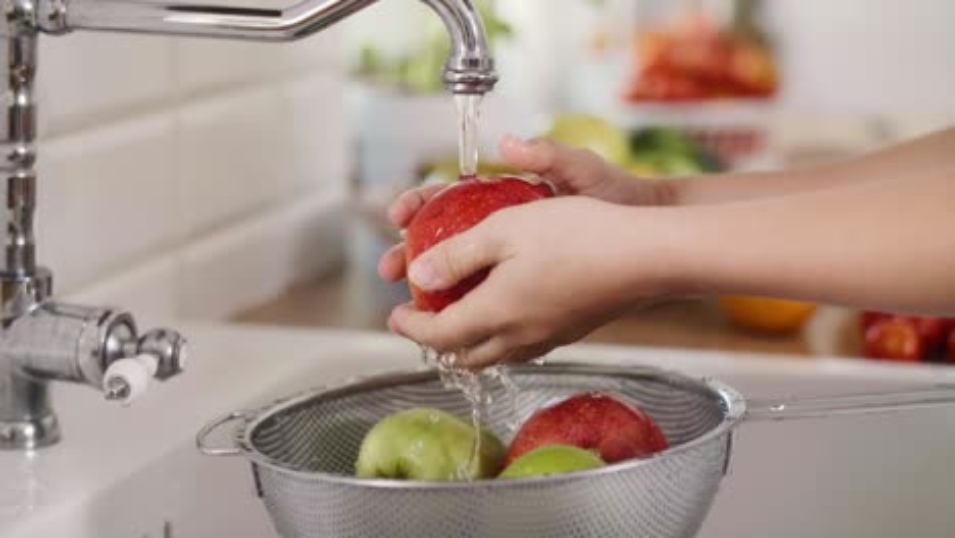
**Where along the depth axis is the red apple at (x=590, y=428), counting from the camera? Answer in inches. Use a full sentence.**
From where the picture was taken, the red apple at (x=590, y=428) is about 59.6 inches away.

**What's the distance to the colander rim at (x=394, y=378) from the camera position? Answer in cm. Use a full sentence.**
The colander rim at (x=394, y=378) has a depth from the camera of 163.4 centimeters.

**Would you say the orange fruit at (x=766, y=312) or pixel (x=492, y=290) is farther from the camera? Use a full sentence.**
Of the orange fruit at (x=766, y=312) and pixel (x=492, y=290), the one farther from the camera is the orange fruit at (x=766, y=312).

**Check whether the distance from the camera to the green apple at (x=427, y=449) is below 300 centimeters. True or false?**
true

